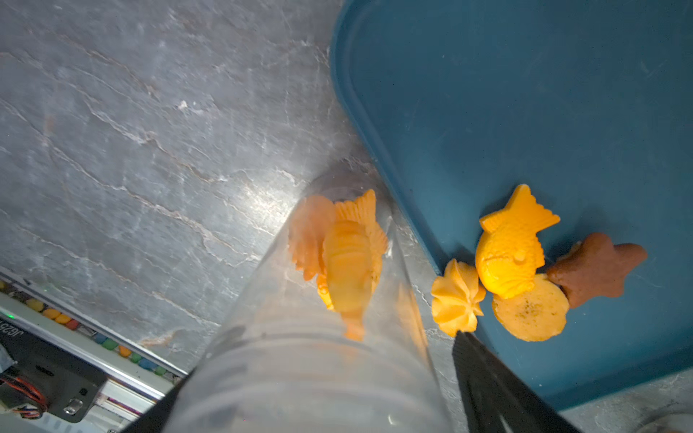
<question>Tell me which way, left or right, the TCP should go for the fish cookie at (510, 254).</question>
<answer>right</answer>
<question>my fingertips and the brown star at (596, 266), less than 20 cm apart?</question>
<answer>yes</answer>
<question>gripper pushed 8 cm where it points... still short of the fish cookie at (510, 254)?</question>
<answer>no</answer>
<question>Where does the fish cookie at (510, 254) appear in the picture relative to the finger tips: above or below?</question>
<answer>above</answer>
